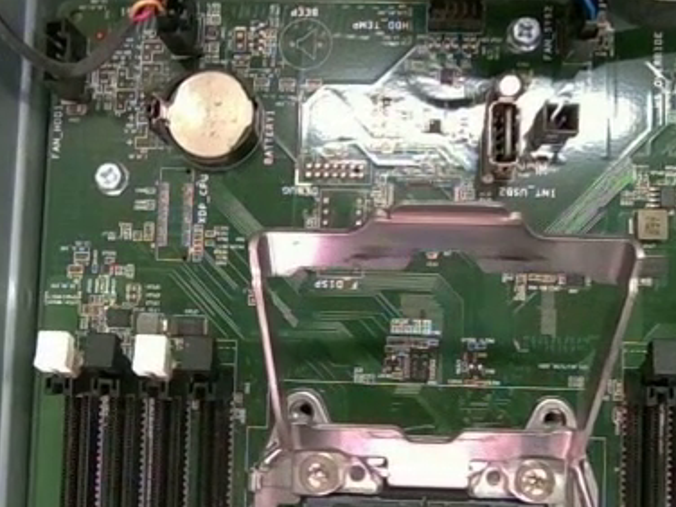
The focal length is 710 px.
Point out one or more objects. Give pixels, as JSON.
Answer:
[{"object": "cpu cover", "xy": [448, 229]}]

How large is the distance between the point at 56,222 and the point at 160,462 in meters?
0.061

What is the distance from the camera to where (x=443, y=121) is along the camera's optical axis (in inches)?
6.47

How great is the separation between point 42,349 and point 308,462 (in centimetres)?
6.0

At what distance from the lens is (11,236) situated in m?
0.162

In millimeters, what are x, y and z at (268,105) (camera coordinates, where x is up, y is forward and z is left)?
(34, 169, 16)

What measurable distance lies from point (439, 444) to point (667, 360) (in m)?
0.049

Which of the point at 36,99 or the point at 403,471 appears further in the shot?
the point at 36,99

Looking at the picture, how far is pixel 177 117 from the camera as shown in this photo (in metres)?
0.165

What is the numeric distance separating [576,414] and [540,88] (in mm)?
74

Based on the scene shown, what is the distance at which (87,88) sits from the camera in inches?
6.84

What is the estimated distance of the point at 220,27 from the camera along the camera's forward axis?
17.2 centimetres

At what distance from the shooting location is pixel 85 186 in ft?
0.560

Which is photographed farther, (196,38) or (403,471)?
(196,38)

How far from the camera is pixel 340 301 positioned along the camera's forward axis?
0.530 ft

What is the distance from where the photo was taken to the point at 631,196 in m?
0.158

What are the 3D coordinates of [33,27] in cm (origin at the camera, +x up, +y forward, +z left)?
(5.1, 16.9, 6.9)
